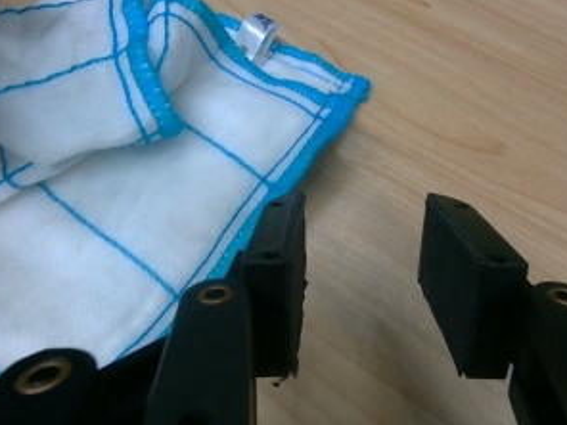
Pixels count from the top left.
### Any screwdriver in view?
no

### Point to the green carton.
not in view

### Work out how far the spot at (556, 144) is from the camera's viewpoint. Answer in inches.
6.4

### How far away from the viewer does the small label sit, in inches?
7.3

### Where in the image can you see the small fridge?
not in this picture

